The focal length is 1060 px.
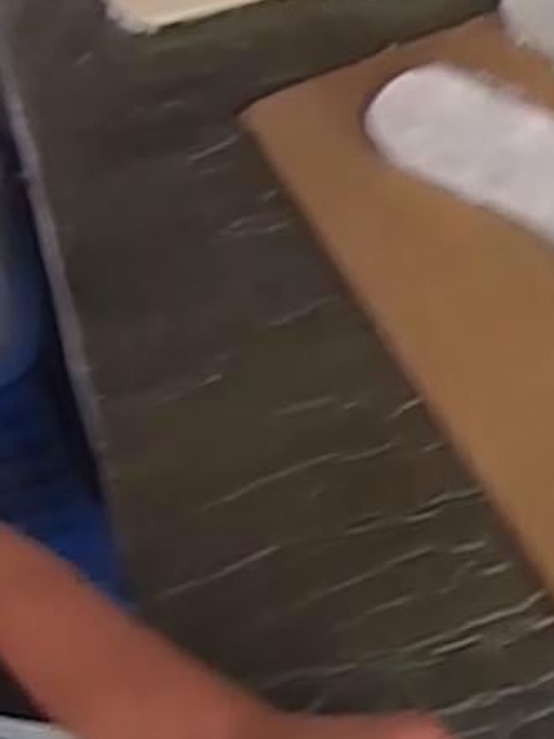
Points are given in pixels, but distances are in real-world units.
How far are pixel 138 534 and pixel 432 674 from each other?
0.164 metres

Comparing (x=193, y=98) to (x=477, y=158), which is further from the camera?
(x=193, y=98)

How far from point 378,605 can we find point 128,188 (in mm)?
305

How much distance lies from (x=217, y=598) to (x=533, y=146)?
32.9cm

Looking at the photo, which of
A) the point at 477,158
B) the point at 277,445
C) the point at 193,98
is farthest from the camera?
the point at 193,98

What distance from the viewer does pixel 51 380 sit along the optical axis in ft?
2.961

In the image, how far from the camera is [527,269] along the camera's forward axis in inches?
23.80

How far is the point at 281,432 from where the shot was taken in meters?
0.574

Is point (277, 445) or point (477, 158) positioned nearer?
point (277, 445)

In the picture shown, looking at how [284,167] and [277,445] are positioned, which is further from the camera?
[284,167]

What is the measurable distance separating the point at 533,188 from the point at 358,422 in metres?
0.181

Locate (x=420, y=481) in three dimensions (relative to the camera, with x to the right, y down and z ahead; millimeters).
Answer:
(76, 59, 556)

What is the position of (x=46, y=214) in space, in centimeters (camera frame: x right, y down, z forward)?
(-14.0, -9.4, 66.6)

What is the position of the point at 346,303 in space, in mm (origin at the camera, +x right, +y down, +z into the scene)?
(41, -38, 617)

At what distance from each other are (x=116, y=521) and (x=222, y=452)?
0.065 meters

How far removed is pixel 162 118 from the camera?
0.698 metres

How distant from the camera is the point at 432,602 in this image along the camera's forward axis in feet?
1.704

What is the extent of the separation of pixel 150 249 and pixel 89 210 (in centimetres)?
4.9

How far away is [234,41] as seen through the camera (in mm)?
733

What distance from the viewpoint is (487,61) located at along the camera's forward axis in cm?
70.3

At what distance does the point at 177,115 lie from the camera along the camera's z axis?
69.9 cm

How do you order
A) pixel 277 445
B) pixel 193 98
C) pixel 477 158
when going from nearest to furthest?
pixel 277 445, pixel 477 158, pixel 193 98

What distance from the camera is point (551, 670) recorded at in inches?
19.66
